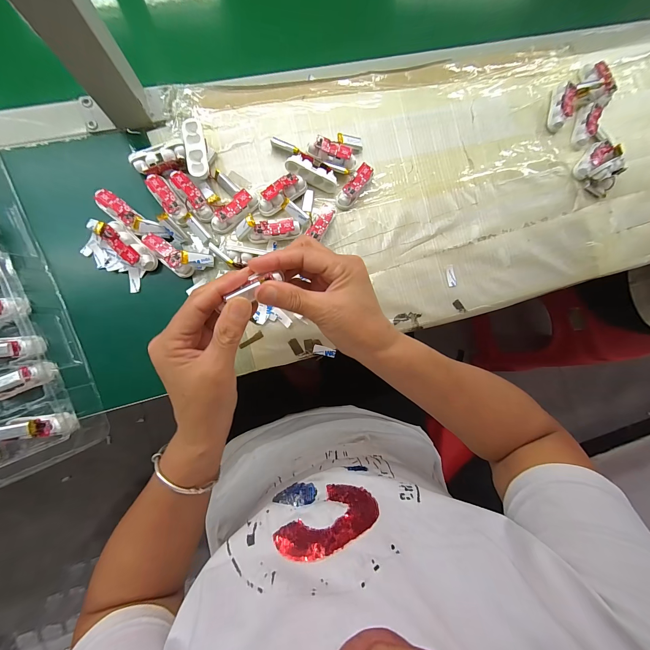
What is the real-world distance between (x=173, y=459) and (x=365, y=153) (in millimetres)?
391

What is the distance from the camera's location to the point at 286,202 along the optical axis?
12.75 inches

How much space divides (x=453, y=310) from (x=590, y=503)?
213mm

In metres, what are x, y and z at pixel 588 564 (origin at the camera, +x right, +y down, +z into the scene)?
(0.169, 0.154, 0.182)

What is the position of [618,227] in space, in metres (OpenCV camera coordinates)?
(0.406, -0.134, 0.392)

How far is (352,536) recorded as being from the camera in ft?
0.753

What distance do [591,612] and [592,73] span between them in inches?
23.30

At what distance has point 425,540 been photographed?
21.9 centimetres

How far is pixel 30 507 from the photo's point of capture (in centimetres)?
94.0

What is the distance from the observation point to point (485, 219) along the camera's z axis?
14.54 inches

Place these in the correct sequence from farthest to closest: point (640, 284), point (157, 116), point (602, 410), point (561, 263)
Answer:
point (602, 410) → point (640, 284) → point (561, 263) → point (157, 116)

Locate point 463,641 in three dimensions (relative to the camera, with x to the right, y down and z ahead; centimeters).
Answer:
(7.9, 18.0, 16.1)

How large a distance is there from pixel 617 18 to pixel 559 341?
2.214ft

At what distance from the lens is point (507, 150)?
14.84 inches

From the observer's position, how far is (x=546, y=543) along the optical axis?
199 mm

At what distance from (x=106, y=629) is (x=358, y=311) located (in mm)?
320

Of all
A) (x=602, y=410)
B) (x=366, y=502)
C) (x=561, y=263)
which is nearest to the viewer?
(x=366, y=502)

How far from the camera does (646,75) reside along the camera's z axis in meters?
0.413

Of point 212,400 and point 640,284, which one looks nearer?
point 212,400

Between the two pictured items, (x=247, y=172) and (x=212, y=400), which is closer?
(x=212, y=400)

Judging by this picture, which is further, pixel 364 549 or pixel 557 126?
pixel 557 126

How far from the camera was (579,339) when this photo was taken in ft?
2.436

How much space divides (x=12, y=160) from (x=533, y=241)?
24.25 inches
